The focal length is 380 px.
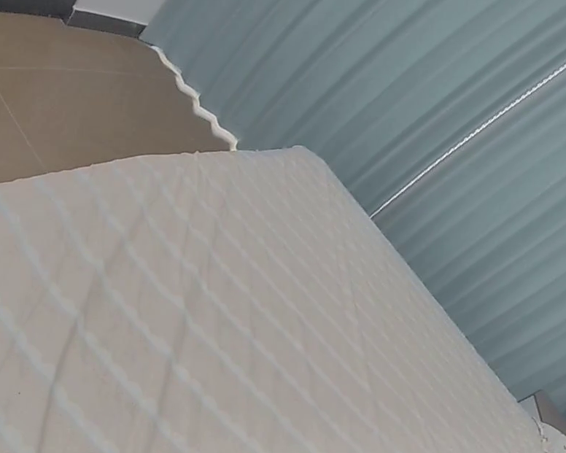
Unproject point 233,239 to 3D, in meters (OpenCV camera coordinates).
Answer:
(-0.102, 0.025, 0.800)

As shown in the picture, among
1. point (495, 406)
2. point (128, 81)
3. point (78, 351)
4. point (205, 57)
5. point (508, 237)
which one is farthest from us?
point (205, 57)

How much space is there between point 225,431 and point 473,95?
1.578 m

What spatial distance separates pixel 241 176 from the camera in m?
0.994

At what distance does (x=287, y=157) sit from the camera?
1.296m

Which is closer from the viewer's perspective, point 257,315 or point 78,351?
point 78,351

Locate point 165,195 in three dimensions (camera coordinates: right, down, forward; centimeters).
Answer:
(-22.2, -6.1, 75.0)

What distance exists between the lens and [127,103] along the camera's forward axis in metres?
1.667

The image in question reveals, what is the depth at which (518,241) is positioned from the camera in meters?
1.496

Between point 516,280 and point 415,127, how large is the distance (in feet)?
2.815

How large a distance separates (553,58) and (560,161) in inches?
17.60

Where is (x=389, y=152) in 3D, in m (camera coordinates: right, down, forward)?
(0.463, -0.345, 1.696)

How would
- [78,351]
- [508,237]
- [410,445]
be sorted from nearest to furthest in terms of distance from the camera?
[78,351] < [410,445] < [508,237]

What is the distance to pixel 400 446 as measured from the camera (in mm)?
667

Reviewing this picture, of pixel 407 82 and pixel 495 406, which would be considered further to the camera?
pixel 407 82

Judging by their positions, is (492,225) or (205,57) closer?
(492,225)

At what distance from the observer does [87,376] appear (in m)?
0.425

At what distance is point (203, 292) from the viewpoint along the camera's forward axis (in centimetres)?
64.4

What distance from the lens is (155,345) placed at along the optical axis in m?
0.516

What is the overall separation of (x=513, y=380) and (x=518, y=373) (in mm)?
56

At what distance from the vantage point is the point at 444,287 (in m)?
1.696

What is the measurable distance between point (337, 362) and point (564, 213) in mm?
1333

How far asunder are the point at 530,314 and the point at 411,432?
1219mm
